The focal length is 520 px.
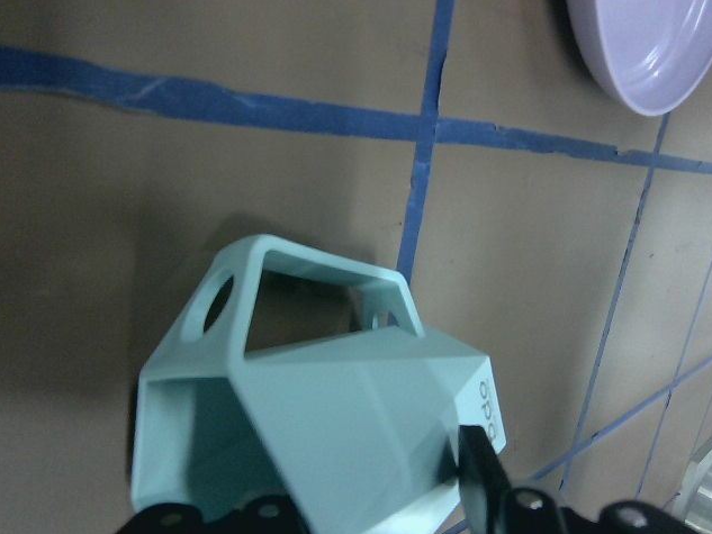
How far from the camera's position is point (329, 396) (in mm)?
136

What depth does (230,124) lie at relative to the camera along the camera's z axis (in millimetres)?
150

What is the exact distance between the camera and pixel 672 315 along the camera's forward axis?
0.508 meters

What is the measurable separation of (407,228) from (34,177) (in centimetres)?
13.4

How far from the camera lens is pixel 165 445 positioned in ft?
0.518

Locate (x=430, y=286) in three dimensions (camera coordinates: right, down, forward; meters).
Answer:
(0.034, 0.009, 0.236)

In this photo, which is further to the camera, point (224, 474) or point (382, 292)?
point (382, 292)

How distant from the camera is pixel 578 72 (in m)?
0.266

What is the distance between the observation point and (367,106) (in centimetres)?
18.2

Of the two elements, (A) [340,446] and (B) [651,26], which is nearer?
(A) [340,446]

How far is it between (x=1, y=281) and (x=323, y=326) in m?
0.105

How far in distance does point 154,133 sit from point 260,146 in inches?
1.27

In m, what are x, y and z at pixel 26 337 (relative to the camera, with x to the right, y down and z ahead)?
(-0.083, 0.018, 0.131)

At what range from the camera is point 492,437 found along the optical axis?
17.9 centimetres

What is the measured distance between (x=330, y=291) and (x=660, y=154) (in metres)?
0.300

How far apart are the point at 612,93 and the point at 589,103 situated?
0.032m

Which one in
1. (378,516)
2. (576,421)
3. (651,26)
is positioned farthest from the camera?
(576,421)

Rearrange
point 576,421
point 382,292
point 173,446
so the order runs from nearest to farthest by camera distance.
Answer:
point 173,446 → point 382,292 → point 576,421

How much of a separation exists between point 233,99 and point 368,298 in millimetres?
92

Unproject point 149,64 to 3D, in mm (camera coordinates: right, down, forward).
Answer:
(-52, -51, 132)

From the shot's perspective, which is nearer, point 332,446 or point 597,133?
point 332,446

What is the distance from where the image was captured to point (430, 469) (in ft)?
0.431

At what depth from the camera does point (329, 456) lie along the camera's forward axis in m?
0.124
